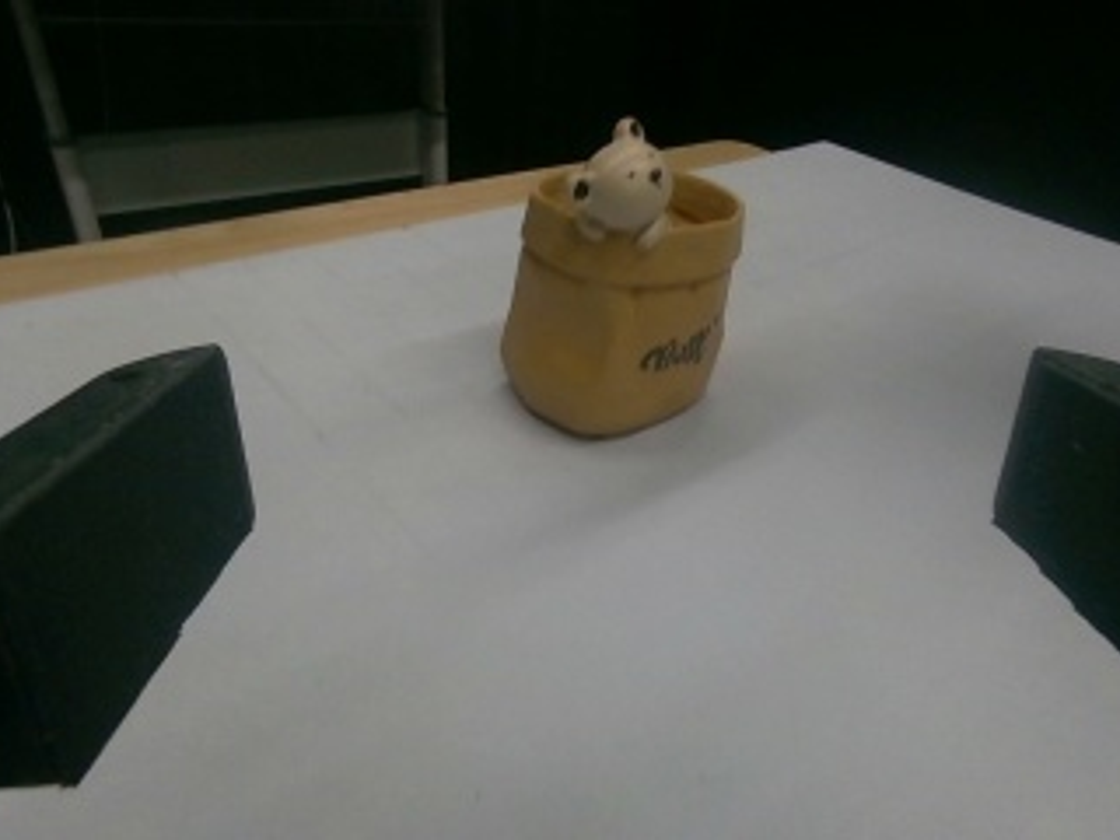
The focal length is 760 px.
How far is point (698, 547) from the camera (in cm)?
23.5
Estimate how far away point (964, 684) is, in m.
0.202
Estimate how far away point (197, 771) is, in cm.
16.2
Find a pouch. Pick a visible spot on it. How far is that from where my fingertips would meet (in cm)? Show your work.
Where the fingertips would meet: at (619, 387), depth ~ 10.8 cm
Pouch: at (624, 306), depth ~ 24.5 cm
Forward = object depth - fingertip depth = 24.5 - 10.8 = 13.7 cm
Right of the fingertips ~ 0.8 cm
Down from the fingertips ~ -3.2 cm
Distance = sqrt(forward**2 + right**2 + down**2) = sqrt(13.7**2 + 0.8**2 + (-3.2)**2) = 14.1 cm
